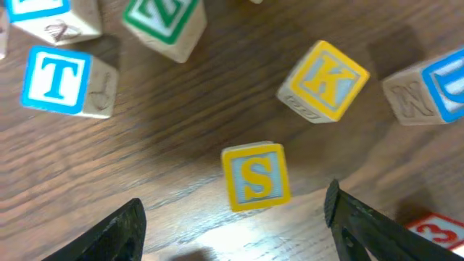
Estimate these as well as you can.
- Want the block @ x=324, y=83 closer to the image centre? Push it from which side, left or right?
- right
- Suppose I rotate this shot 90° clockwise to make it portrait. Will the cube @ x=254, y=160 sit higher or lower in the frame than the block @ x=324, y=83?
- higher
